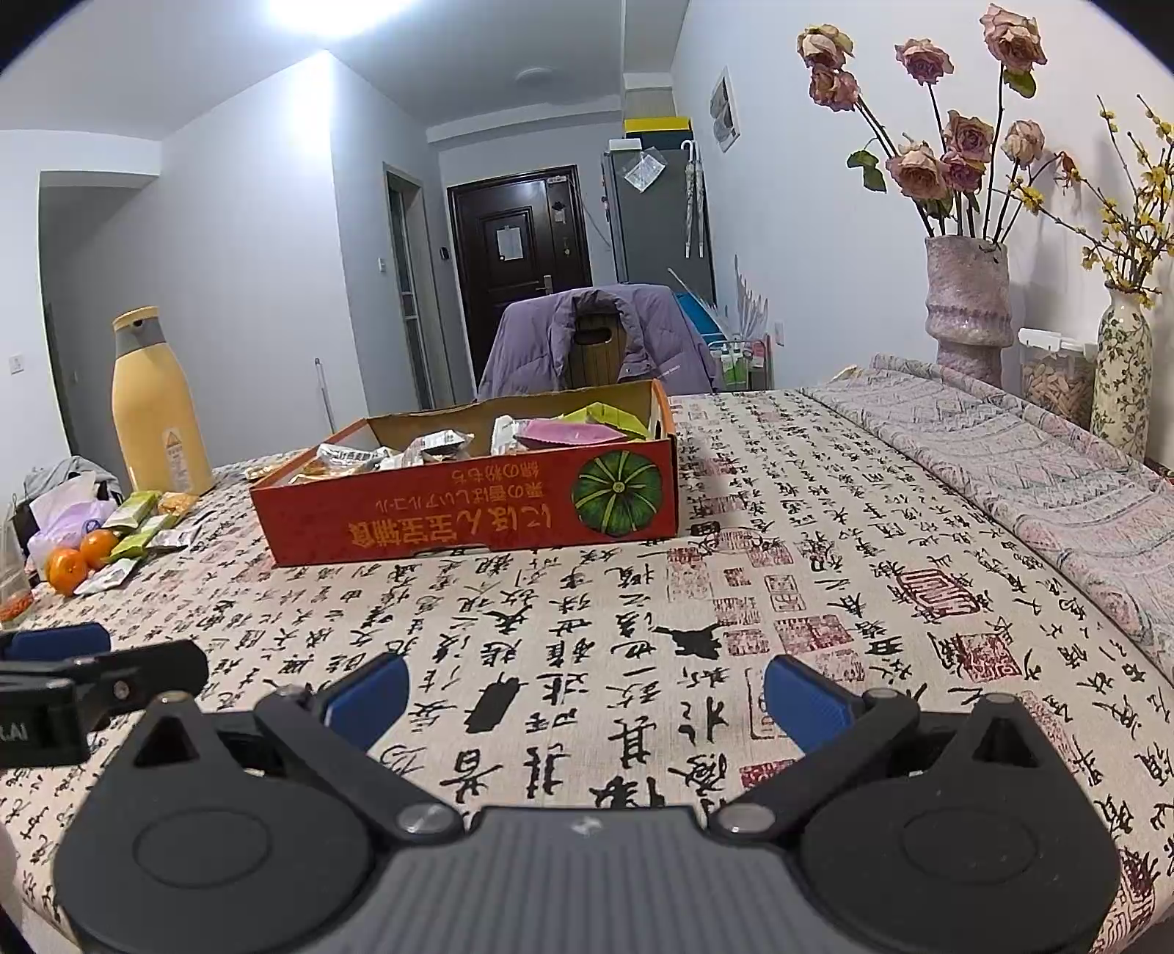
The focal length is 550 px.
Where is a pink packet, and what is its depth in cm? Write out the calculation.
Pixel: (540, 432)
Opposite edges: (517, 432), (622, 432)
Size in pixels = 622 − 517 = 105 px
Physical size ≈ 7.0 cm
Distance = focal length × physical size / size in pixels = 550 × 7.0 / 105 = 36.7 cm
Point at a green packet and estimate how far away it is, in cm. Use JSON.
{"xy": [132, 548], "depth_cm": 44.2}
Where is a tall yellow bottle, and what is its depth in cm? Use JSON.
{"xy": [165, 455], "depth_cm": 60.7}
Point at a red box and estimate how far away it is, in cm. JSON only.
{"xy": [544, 498], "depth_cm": 35.6}
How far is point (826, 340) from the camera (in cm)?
141.4
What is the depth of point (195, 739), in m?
0.061
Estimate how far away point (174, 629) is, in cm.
32.1
